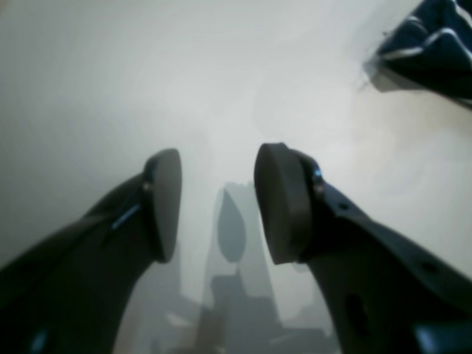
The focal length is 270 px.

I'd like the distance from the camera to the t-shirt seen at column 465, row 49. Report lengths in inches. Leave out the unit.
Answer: 5.5
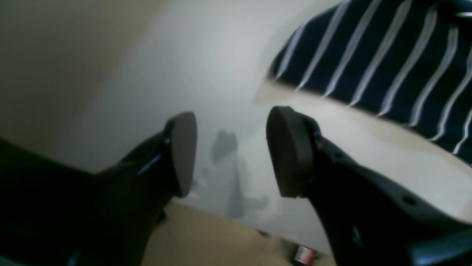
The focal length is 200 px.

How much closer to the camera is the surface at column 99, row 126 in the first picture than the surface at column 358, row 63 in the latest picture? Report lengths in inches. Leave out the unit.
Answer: 1.3
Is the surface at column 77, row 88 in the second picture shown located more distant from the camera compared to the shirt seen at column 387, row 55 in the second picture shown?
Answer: yes
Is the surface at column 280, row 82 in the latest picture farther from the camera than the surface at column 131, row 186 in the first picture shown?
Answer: yes
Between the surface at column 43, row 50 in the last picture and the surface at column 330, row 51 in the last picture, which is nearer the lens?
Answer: surface at column 330, row 51 in the last picture
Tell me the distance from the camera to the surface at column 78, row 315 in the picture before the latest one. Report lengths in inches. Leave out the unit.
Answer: 2.4
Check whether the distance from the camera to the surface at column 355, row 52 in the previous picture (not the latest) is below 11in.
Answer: yes
